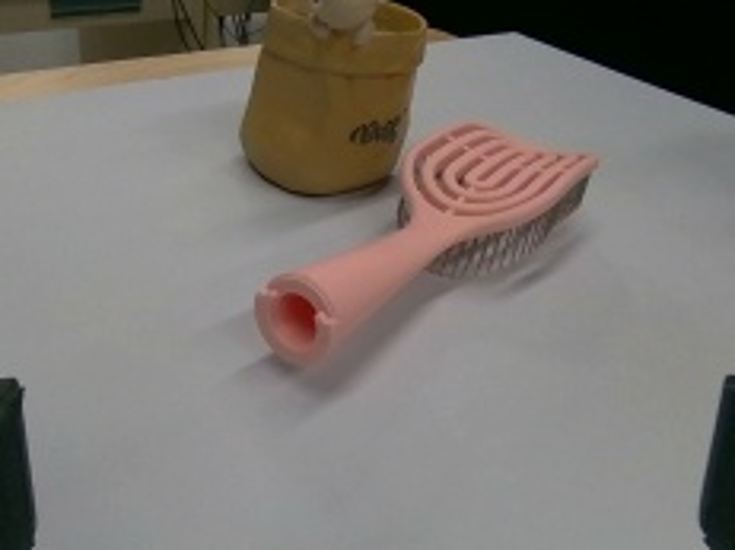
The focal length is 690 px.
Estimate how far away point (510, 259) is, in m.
0.310
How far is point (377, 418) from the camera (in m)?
0.223
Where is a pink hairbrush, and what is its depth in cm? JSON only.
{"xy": [491, 189], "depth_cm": 30.0}
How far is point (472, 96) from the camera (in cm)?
49.7
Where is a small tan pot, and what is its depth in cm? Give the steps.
Location: (332, 87)
Edges: (255, 78), (407, 111)
Apparent size = √((407 − 255)² + (111 − 78)²) = 156 px
Real size ≈ 7.4 cm
Depth = focal length × real size / apparent size = 690 × 7.4 / 156 = 32.7 cm
